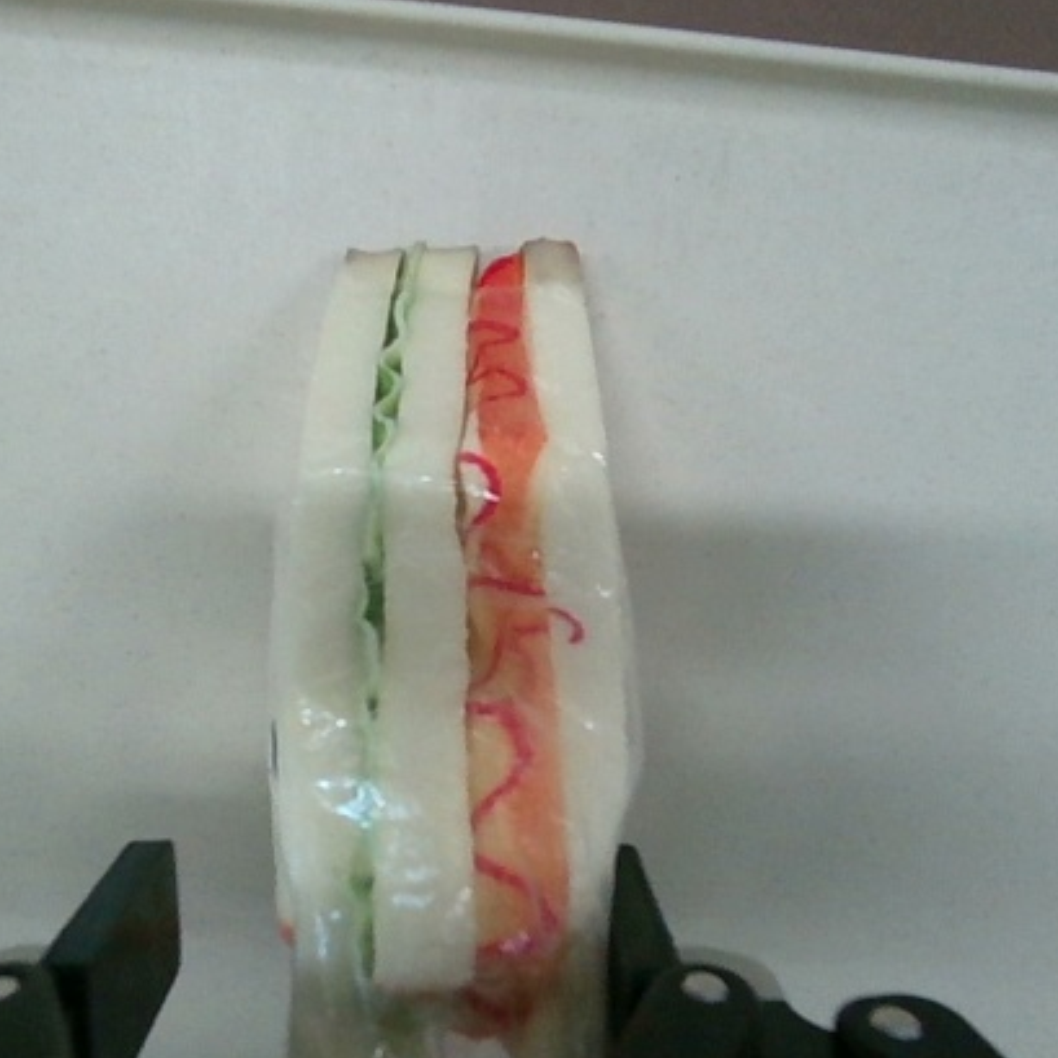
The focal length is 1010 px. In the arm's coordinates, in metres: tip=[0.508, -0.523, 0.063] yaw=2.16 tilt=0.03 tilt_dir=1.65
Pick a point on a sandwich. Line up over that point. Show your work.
Sandwich: pixel (448, 653)
Spot straight below the gripper: (387, 880)
Gap right in the image ≈ 0.011 m
Gap up in the image ≈ 0.045 m
Image right, in the arm's axes = (cos(yaw), sin(yaw)) = (cos(2.16), sin(2.16)) = (-0.556, 0.831)
Image up, in the arm's axes = (-sin(yaw), cos(yaw)) = (-0.831, -0.556)
Move = gap right × image right + gap up × image up = 0.011 × (-0.556, 0.831) + 0.045 × (-0.831, -0.556) = (-0.044, -0.016) m
Target = tip + move = (0.508, -0.523) + (-0.044, -0.016) = (0.464, -0.539) m
Length of the move = √((-0.044)² + (-0.016)²) = 0.047 m
Lined up to begin with (within 0.02 m)? 0.047 ≥ 0.02, so no
